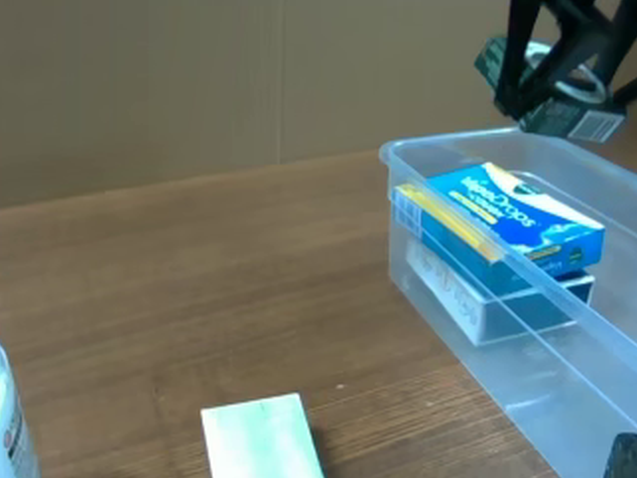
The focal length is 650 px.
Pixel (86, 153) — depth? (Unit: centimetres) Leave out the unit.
57.8
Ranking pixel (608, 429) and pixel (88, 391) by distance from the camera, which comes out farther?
pixel (88, 391)
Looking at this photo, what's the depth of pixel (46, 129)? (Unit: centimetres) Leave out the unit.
55.3
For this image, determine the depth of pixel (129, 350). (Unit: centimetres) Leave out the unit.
39.9
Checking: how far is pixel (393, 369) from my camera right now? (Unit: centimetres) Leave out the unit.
38.6
